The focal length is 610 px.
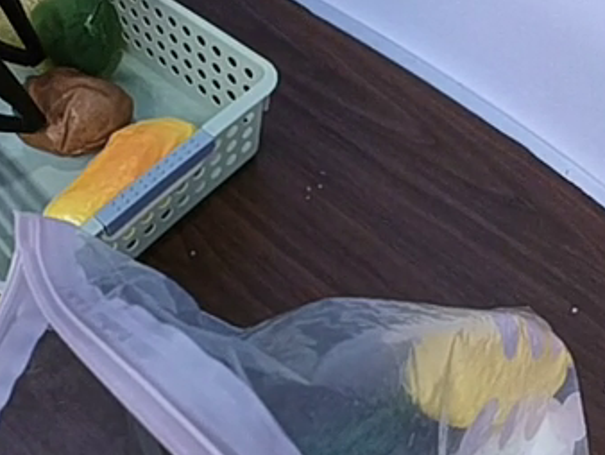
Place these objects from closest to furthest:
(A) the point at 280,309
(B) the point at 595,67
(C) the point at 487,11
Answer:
(A) the point at 280,309
(B) the point at 595,67
(C) the point at 487,11

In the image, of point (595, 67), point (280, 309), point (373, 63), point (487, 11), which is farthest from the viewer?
point (373, 63)

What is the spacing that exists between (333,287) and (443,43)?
242 mm

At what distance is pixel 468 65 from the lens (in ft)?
1.606

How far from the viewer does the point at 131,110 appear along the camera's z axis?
405 mm

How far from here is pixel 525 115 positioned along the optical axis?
48.2cm

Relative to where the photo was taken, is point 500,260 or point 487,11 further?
point 487,11

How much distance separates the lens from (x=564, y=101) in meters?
0.444

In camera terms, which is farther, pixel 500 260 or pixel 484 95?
pixel 484 95

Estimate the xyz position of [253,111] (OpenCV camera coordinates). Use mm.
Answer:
(-29, -69, 359)

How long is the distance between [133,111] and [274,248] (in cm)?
13.8

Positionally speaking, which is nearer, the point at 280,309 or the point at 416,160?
the point at 280,309

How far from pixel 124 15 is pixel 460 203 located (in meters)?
0.290

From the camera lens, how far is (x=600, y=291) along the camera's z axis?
1.317 feet

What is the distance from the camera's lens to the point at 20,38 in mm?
369

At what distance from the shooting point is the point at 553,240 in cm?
41.8

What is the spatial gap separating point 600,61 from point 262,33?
27.4cm

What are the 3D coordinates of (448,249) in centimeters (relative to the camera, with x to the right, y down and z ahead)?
(9.9, 1.5, 40.7)

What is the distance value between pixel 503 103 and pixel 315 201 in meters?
0.197

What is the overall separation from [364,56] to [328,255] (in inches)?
7.53

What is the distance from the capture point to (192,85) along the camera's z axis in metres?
0.436

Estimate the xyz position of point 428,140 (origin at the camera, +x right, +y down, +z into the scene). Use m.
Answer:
(0.096, -0.067, 0.454)

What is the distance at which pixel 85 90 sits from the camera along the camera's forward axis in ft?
1.258
